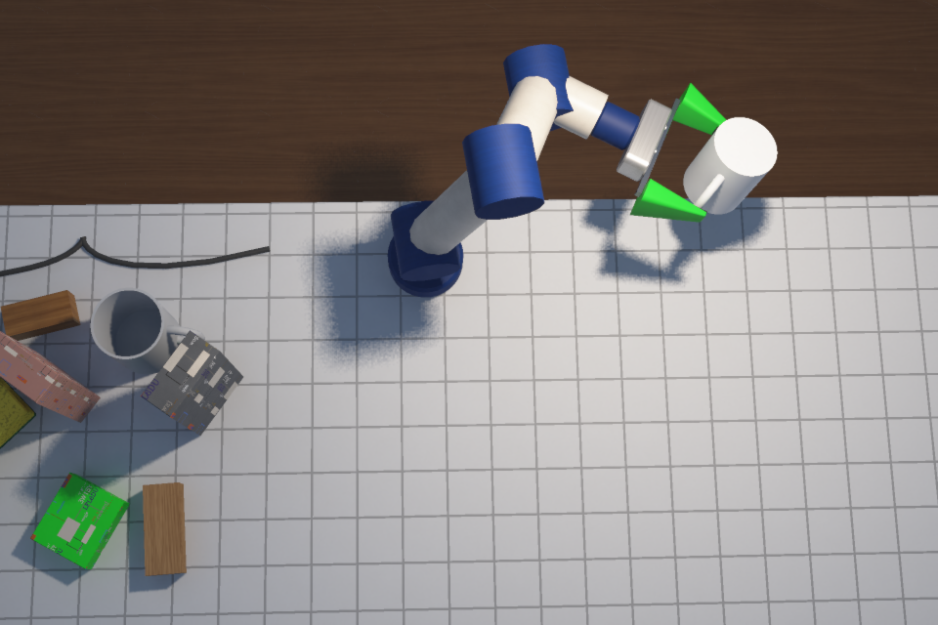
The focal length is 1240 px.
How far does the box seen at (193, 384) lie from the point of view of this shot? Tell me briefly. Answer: 4.3 ft.
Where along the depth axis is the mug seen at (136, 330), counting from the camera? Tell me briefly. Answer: 4.9 ft.
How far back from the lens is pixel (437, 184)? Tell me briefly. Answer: 7.4 ft or so.
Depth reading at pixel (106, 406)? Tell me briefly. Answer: Looks like 4.8 ft.
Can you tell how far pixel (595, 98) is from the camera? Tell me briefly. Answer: About 4.4 ft.
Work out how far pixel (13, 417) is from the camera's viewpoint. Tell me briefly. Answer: Roughly 4.7 ft from the viewpoint.
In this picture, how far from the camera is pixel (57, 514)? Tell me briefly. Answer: Close to 4.6 ft.
